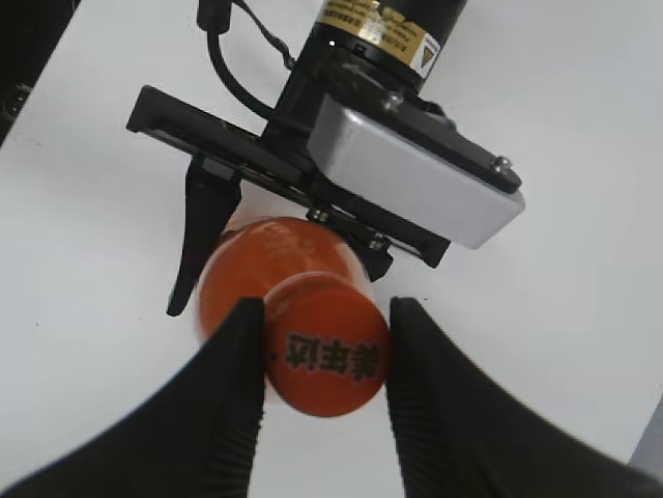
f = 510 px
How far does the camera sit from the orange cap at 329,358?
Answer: ~11 cm
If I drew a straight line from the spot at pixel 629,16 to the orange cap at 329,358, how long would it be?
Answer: ~43 cm
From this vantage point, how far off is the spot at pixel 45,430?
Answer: ~32 cm
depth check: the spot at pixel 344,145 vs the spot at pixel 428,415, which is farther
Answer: the spot at pixel 344,145
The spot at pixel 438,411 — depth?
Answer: ~7 cm
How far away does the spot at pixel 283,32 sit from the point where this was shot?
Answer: ~34 cm
